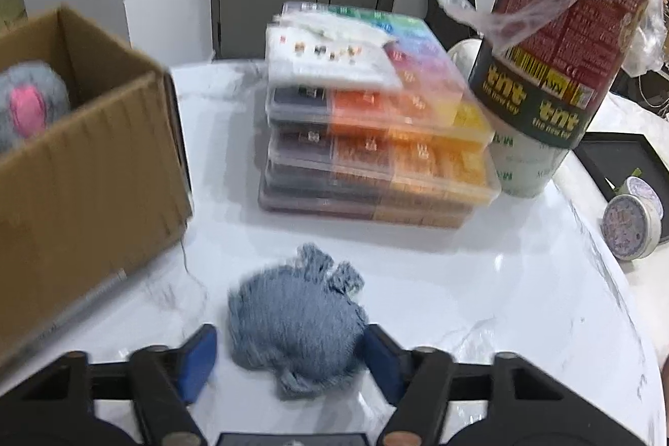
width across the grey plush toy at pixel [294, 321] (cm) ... 6
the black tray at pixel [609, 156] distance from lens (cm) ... 73
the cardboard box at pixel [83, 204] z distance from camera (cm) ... 12
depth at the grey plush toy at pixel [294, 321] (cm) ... 16
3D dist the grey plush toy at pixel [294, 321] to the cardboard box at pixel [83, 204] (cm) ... 10
